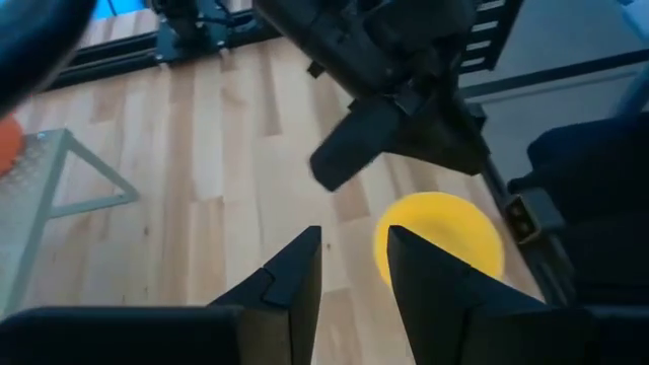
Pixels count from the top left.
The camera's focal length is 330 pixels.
> Please identify which of the point at (394, 254) and the point at (463, 206) is nearest the camera.
A: the point at (394, 254) B: the point at (463, 206)
A: the point at (394, 254)
> Estimate the camera's range to the point at (413, 285).
A: 8.3 cm B: 16.9 cm
A: 8.3 cm
> Can you tell if the point at (170, 166) is closer to the camera than the point at (430, 304)?
A: No B: Yes
A: No
